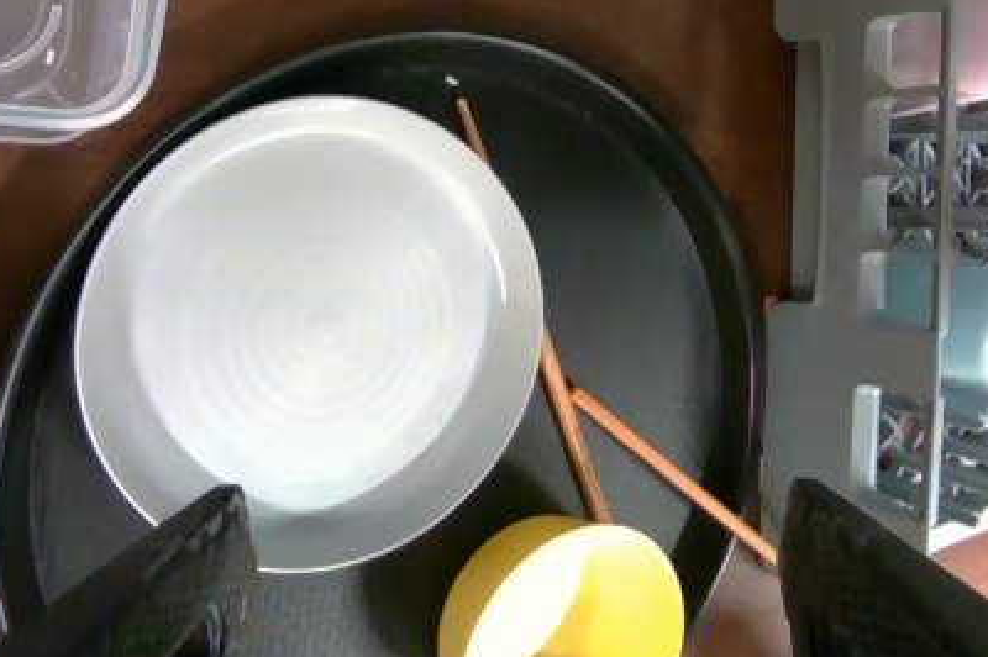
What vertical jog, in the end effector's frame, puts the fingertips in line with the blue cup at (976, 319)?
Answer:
down: 14.3 cm
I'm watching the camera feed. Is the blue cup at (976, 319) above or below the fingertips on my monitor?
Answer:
above
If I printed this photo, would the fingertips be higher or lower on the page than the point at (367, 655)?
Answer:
higher
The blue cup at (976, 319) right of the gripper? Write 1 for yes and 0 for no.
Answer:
1
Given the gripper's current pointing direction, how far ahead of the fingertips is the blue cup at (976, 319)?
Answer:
27.9 cm
